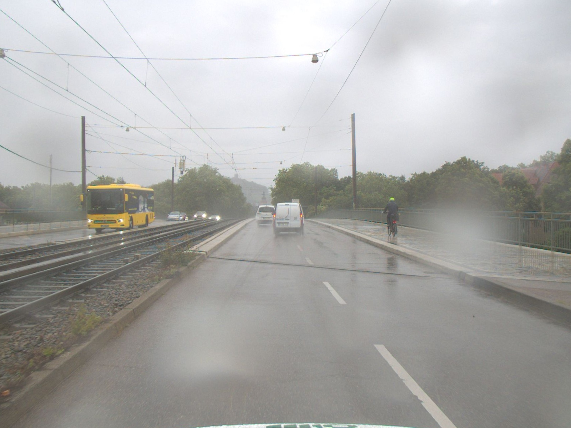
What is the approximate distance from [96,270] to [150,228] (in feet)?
91.0

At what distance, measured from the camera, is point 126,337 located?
275 inches

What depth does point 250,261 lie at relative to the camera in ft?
58.2

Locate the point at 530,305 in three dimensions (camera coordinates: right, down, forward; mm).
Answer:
(4240, 1504, 9996)

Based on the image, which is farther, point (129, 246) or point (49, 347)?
point (129, 246)

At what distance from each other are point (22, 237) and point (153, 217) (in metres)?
13.3

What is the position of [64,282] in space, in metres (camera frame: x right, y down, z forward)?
(-4.85, 1.43, 12.64)

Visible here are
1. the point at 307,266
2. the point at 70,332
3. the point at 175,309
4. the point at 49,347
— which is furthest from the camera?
the point at 307,266

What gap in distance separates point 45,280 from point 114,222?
91.7ft

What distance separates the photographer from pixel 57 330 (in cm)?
719

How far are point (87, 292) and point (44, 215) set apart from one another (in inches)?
1772

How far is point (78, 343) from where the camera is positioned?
616 centimetres

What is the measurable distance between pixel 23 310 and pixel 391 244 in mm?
16055

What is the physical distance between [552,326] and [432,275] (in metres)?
6.12

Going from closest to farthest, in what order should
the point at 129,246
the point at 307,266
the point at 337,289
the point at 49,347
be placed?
1. the point at 49,347
2. the point at 337,289
3. the point at 307,266
4. the point at 129,246

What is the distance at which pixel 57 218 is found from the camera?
55.2 meters

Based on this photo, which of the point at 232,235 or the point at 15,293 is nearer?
the point at 15,293

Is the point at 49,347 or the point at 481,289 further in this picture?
the point at 481,289

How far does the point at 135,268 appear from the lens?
14426 millimetres

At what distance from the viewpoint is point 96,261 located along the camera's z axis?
16325mm

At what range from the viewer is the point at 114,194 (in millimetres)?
39918

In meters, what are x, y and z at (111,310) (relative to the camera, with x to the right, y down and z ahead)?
(-2.53, 1.34, 8.39)

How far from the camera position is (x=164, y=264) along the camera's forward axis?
1427 cm
